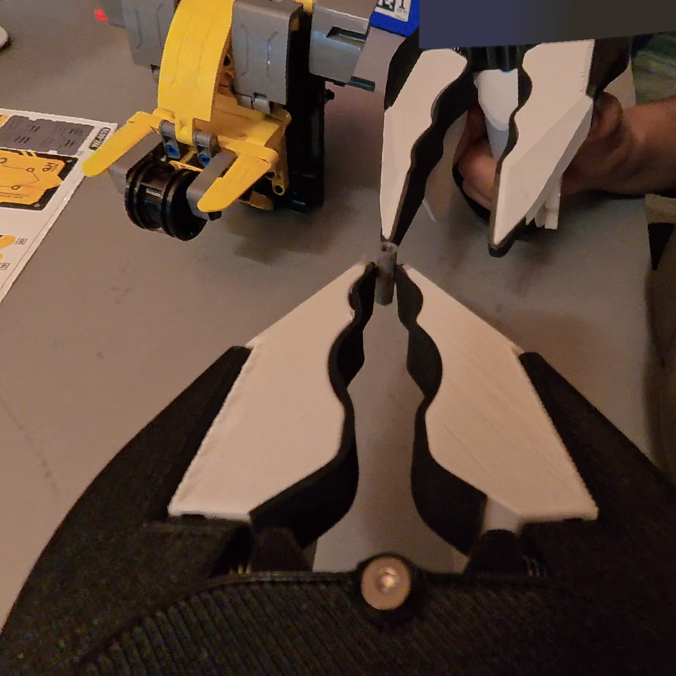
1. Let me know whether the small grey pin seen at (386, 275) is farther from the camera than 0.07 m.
Yes.
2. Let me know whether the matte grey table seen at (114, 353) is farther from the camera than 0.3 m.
No.
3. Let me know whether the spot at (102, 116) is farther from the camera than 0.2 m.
Yes.
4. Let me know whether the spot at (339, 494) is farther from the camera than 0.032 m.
Yes.
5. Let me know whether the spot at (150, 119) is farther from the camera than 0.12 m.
Yes.
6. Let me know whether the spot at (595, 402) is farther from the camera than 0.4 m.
No.
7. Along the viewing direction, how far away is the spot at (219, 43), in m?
0.173
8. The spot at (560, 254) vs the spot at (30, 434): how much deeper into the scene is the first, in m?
0.074
